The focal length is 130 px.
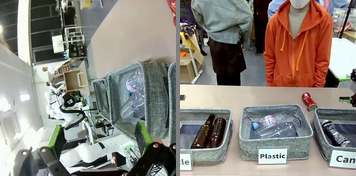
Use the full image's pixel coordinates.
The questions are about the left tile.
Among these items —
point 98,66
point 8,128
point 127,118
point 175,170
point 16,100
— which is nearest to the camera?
point 175,170

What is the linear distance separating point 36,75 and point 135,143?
5.12 meters

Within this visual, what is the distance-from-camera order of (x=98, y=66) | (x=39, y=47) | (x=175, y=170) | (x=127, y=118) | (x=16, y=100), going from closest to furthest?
(x=175, y=170)
(x=127, y=118)
(x=98, y=66)
(x=16, y=100)
(x=39, y=47)

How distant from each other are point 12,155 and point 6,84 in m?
1.64

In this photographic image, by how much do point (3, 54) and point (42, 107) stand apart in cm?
282.1

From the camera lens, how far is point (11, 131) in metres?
2.52

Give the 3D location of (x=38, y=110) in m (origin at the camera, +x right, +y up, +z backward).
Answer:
(-1.988, -0.879, -5.053)

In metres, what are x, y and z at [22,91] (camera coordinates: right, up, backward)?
(-2.042, -0.089, -3.783)

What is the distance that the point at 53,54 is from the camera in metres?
5.34

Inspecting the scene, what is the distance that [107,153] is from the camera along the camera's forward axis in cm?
86.3

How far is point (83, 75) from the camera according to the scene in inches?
85.89

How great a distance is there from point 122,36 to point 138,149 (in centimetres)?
76.4

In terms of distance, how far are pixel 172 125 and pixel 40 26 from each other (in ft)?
19.76

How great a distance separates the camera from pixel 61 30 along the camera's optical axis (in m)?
5.23

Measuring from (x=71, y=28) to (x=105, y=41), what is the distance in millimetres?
4022

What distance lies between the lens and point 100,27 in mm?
758

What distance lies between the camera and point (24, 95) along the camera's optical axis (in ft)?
12.88

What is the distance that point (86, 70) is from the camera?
212.0 cm

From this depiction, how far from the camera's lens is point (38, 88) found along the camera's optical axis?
5.17 metres

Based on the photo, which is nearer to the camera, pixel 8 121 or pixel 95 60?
pixel 95 60

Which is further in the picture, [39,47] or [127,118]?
[39,47]

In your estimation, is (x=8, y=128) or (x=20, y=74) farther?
(x=20, y=74)

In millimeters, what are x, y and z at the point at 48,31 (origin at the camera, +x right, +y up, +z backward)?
(-1708, 2416, -5184)
